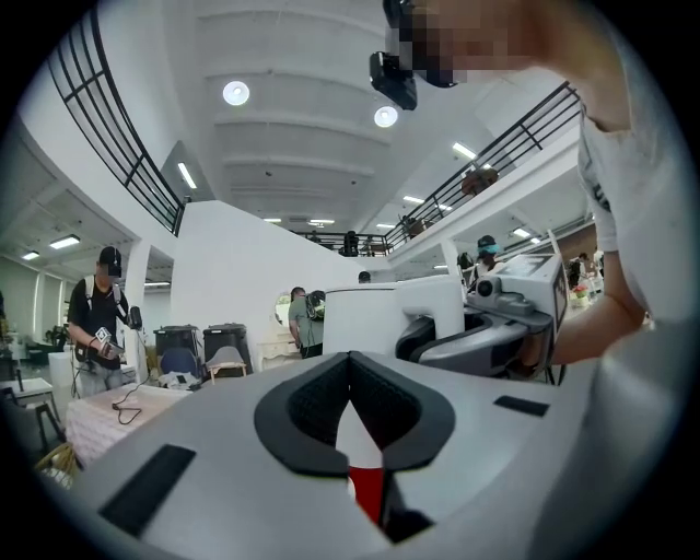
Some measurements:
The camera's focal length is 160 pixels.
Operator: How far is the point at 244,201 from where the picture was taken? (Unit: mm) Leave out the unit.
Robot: 4251
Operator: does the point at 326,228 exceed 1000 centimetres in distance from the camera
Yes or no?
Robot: No
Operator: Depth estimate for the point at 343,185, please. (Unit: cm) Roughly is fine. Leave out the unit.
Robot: 439
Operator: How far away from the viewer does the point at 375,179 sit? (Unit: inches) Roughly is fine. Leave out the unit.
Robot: 169
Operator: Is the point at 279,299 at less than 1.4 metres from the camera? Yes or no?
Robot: No
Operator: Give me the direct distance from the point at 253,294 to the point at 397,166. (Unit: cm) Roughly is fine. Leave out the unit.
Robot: 459
